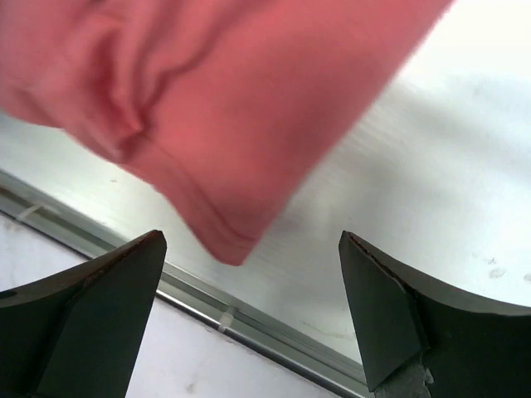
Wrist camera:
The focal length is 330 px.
Determine if the end effector, advanced 10 cm along its pointing direction, would still be short of the fabric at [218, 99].
nope
Before grasping the fabric, does the gripper need to go left?
yep
